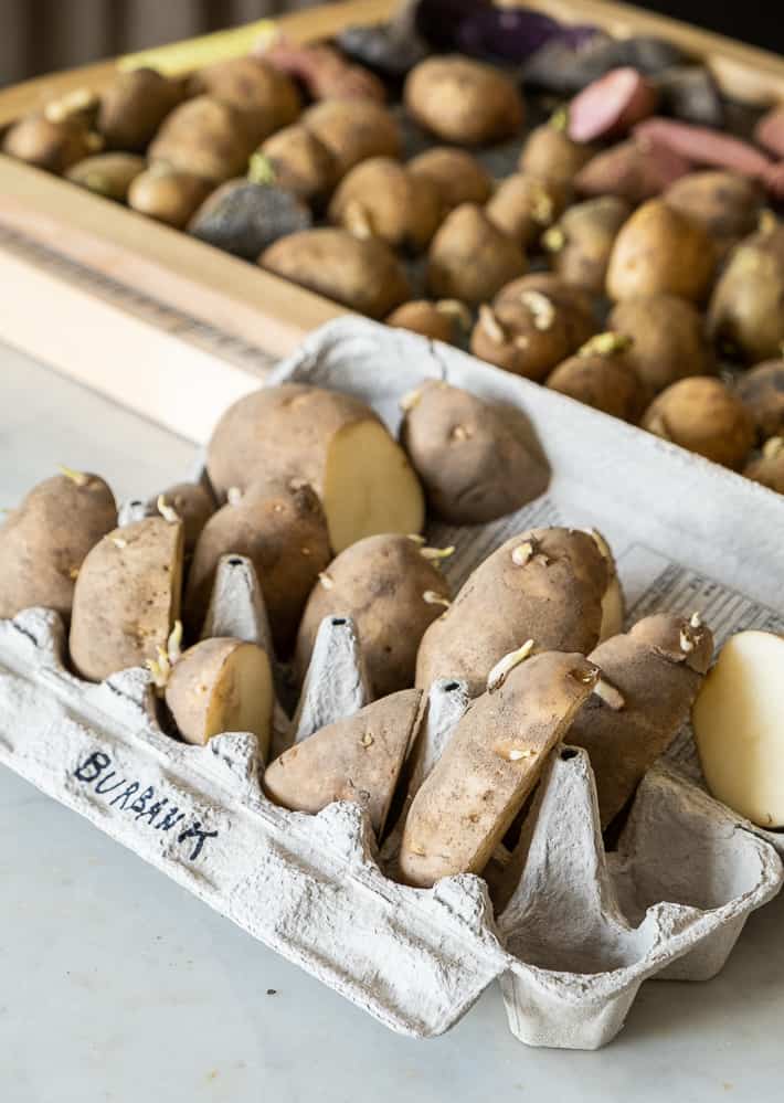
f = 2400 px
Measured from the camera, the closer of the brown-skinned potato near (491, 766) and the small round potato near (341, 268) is the brown-skinned potato.
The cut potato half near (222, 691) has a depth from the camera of 31.2 inches.
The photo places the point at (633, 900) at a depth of 30.6 inches.
